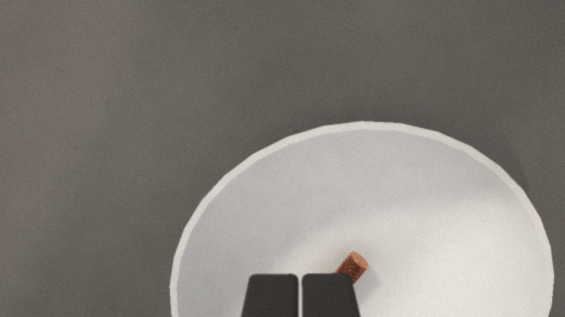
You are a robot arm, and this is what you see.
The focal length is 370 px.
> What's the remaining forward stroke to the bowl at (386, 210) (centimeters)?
Around 9.3 centimetres
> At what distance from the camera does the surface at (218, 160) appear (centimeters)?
Around 19.0 centimetres
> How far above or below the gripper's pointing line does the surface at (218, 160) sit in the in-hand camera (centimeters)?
Up by 1.2 centimetres
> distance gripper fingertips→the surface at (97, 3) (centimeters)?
Around 15.9 centimetres
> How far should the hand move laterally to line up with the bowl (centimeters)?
Right by 4.5 centimetres
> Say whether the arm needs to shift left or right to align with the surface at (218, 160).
Left
